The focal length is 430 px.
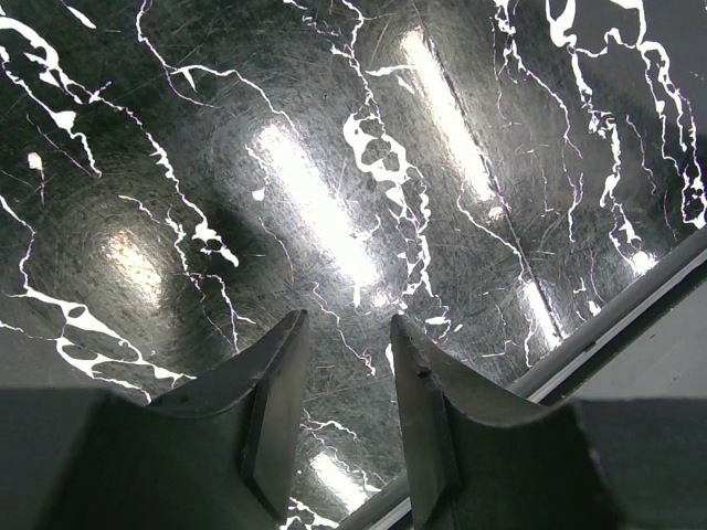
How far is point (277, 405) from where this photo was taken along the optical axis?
3.77 inches

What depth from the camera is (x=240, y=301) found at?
21.5cm

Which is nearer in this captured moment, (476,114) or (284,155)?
(284,155)

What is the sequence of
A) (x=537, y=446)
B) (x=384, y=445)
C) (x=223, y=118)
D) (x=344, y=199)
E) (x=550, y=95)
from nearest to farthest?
(x=537, y=446), (x=223, y=118), (x=344, y=199), (x=550, y=95), (x=384, y=445)

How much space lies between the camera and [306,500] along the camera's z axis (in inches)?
10.18

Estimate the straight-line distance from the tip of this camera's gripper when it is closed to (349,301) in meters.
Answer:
0.085

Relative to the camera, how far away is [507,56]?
228mm

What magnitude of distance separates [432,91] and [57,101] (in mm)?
168

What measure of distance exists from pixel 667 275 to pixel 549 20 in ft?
0.685

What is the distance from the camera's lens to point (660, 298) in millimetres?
327

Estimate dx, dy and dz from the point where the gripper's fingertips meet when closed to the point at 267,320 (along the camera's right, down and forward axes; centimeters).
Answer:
(-4.3, 0.7, 7.3)

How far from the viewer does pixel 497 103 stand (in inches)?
9.17

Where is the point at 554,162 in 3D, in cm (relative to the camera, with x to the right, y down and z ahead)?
(11.8, -6.3, 25.5)

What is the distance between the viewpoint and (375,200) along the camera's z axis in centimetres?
22.4

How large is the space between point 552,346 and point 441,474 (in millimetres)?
254

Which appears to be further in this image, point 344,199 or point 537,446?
point 344,199

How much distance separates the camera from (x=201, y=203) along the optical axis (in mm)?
197

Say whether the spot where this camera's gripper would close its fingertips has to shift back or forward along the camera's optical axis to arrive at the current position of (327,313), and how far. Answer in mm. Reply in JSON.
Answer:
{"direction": "forward", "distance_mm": 83}

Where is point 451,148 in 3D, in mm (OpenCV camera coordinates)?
(52, -65, 231)

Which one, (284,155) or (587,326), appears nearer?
(284,155)

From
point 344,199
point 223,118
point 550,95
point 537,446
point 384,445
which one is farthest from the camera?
point 384,445

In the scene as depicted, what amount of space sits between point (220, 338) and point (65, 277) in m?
0.073

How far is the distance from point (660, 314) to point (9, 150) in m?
0.407

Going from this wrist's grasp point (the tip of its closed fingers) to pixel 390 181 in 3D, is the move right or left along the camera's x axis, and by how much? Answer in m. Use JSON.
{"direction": "right", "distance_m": 0.020}

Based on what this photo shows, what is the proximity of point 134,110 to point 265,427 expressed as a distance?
156mm

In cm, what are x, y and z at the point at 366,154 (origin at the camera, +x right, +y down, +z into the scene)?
(0.6, -5.8, 21.6)

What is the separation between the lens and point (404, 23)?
206 mm
